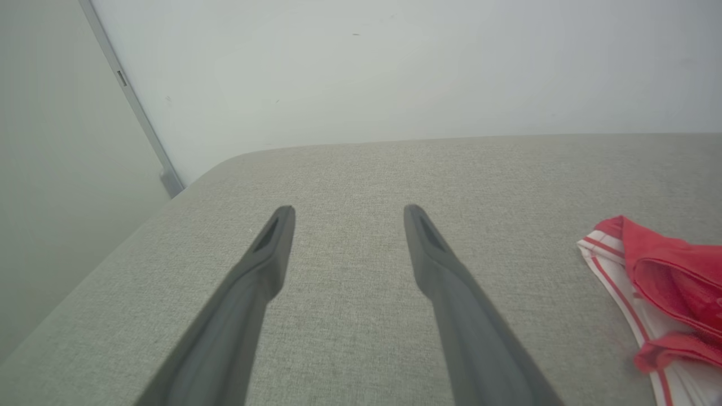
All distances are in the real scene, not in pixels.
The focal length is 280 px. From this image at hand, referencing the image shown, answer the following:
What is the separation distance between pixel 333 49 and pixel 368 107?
5.74 inches

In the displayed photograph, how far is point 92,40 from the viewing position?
0.604 m

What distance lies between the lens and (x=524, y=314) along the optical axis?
0.192m

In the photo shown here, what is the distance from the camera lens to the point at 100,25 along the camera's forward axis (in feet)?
2.023

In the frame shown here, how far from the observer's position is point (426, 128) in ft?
2.154

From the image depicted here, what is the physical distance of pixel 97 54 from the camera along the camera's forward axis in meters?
0.618

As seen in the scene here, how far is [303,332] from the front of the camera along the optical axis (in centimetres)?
20.1

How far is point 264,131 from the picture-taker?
0.735 metres

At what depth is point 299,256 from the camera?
261mm

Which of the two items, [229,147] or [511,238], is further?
[229,147]

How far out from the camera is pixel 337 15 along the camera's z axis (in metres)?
0.554

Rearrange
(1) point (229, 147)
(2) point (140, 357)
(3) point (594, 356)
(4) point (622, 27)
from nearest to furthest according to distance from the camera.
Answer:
1. (3) point (594, 356)
2. (2) point (140, 357)
3. (4) point (622, 27)
4. (1) point (229, 147)

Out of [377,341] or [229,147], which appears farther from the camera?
[229,147]

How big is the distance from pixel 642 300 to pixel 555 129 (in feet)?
1.772

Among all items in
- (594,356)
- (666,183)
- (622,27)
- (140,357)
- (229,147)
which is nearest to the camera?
(594,356)

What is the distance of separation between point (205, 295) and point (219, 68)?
608 mm

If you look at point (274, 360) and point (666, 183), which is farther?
point (666, 183)

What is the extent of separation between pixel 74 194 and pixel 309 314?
725 mm

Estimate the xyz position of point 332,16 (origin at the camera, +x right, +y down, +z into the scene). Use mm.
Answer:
(-61, -366, 557)

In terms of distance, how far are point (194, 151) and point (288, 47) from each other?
446 mm

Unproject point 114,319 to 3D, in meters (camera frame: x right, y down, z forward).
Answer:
(-0.225, 0.113, 0.237)

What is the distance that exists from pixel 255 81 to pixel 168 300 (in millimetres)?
564

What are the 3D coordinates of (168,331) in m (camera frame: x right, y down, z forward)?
(-0.159, 0.112, 0.218)
